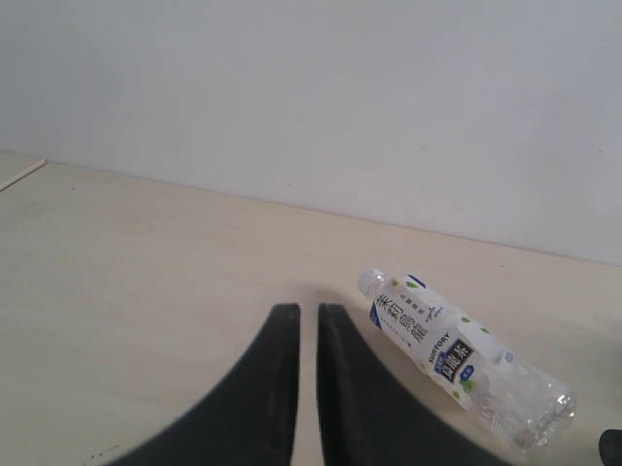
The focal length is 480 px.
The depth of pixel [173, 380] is 14.8 in.
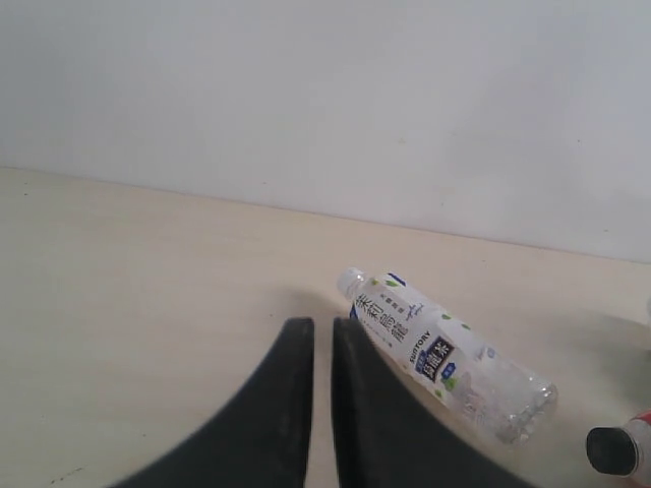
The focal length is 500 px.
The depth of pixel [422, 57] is 23.8 in.
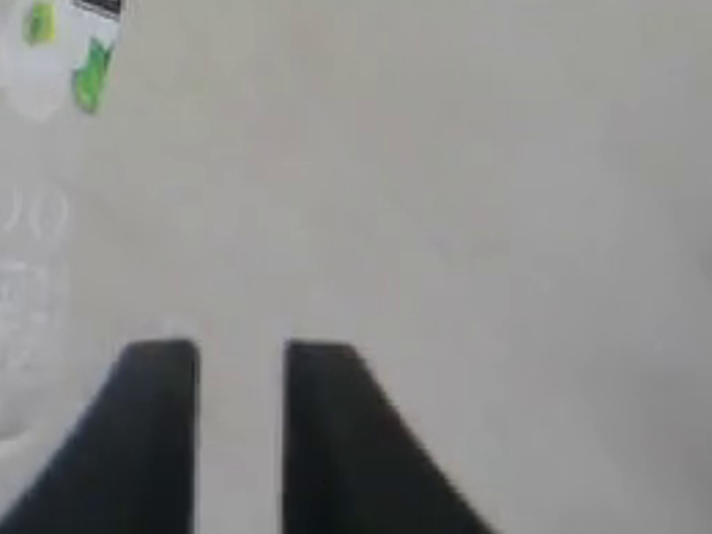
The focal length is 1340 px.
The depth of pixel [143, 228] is 10.5 in.
